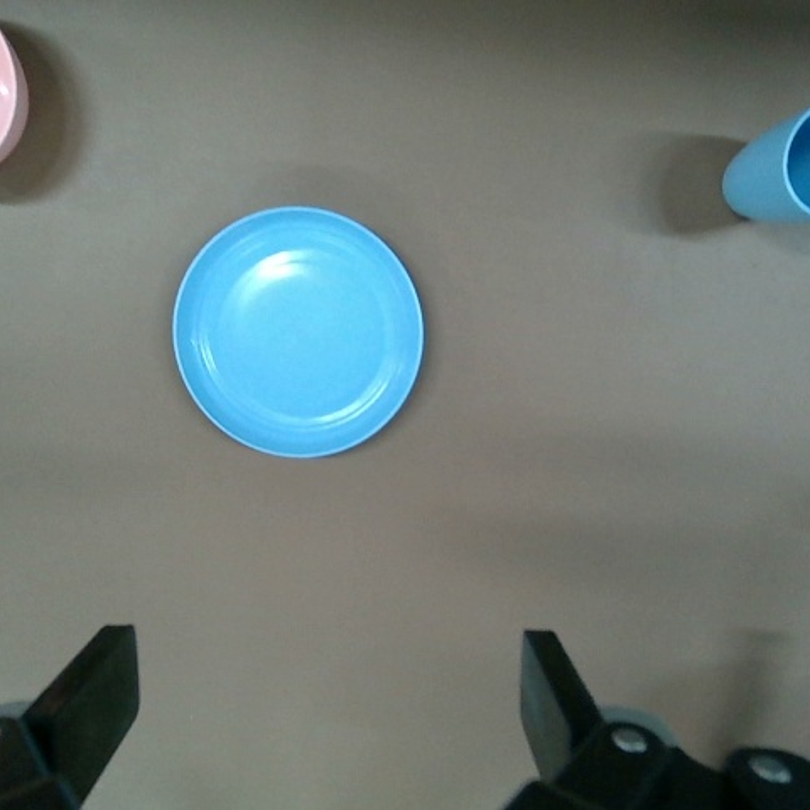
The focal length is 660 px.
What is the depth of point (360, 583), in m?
0.578
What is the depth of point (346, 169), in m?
0.515
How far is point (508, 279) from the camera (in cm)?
52.8
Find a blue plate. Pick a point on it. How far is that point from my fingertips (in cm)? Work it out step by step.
Where the fingertips would meet: pixel (335, 645), depth ≈ 16.4 cm
Blue plate: pixel (297, 321), depth ≈ 53.0 cm
Forward = object depth - fingertip depth = 53.0 - 16.4 = 36.6 cm
Right of the fingertips ≈ -5.5 cm
Down from the fingertips ≈ -13.0 cm
Total distance = sqrt(forward^2 + right^2 + down^2) = sqrt(36.6^2 + (-5.5)^2 + (-13.0)^2) = 39.2 cm
